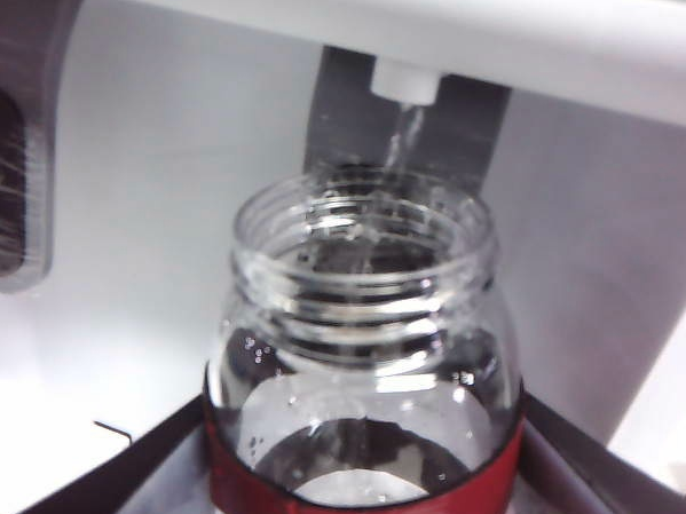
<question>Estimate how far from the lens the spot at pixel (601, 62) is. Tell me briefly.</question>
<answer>7.5 centimetres from the camera.</answer>
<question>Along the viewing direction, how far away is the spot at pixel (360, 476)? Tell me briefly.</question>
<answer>Depth: 7.9 centimetres.</answer>
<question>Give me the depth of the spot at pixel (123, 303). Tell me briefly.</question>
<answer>Somewhere near 18.2 centimetres.</answer>
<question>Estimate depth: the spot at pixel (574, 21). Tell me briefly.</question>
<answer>Approximately 7.4 centimetres.</answer>
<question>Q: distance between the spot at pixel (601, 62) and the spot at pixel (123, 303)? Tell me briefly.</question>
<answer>Looks like 16.2 centimetres.</answer>
